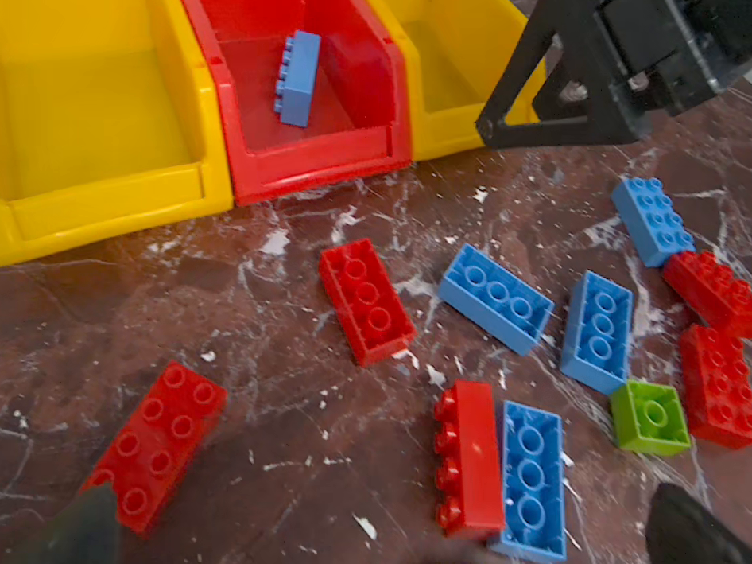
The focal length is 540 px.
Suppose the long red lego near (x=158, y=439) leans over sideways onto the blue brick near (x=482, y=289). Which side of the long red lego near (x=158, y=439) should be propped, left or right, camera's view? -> Right.
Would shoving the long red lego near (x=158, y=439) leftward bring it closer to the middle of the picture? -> No.
